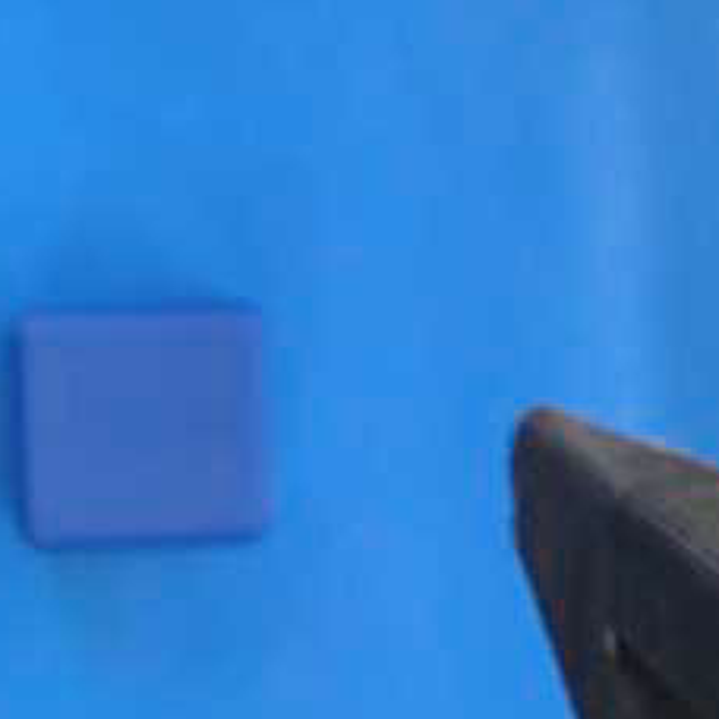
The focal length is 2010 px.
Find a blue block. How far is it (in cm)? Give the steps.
Pixel: (137, 427)
Edge pixels: (17, 431), (266, 422)
Size in the image = √((266 - 17)² + (431 - 422)²) = 249 px
Actual size ≈ 3.8 cm
Distance = focal length · actual size / size in the image = 2010 · 3.8 / 249 = 30.7 cm
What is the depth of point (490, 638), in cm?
35.2
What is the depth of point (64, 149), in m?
0.344
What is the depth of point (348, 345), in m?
0.348
